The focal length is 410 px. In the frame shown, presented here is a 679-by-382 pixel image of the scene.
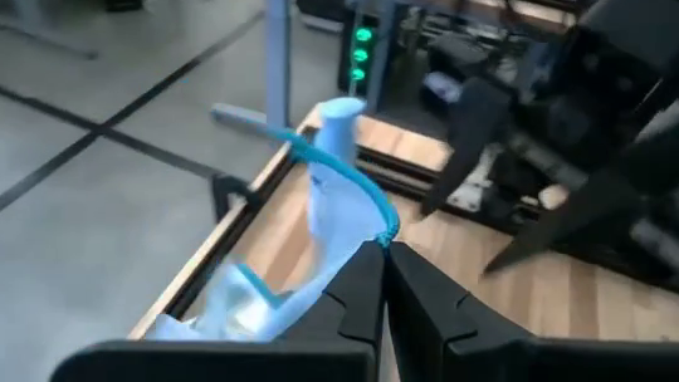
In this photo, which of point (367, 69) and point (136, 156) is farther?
point (367, 69)

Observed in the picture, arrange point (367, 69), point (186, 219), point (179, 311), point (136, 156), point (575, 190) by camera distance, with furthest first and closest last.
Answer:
point (367, 69)
point (136, 156)
point (186, 219)
point (179, 311)
point (575, 190)

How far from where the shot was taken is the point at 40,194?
174.5cm

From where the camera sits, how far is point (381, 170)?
74.6 cm

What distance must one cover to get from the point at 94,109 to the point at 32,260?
3.109 ft

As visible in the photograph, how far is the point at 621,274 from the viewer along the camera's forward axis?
2.119ft

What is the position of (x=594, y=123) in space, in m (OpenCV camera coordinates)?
(0.133, -0.035, 0.207)

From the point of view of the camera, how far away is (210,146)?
6.736ft

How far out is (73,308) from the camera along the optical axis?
1417mm

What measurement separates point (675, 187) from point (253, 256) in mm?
523

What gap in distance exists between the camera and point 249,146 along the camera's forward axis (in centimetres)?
208.2

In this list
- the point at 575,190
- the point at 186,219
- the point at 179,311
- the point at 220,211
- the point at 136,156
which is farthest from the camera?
the point at 136,156

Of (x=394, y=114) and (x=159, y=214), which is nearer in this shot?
(x=159, y=214)

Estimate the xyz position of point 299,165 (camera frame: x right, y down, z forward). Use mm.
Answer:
(-72, -47, 753)

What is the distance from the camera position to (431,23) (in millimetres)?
2552

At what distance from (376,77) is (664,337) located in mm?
1753

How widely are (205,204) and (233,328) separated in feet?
4.534

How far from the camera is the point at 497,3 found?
1436 mm

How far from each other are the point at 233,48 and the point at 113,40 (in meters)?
0.761

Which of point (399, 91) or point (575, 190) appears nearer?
point (575, 190)

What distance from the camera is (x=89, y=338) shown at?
1351 millimetres

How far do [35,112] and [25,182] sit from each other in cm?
53.1

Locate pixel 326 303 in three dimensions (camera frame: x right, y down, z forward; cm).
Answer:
(-0.2, 1.9, 7.0)
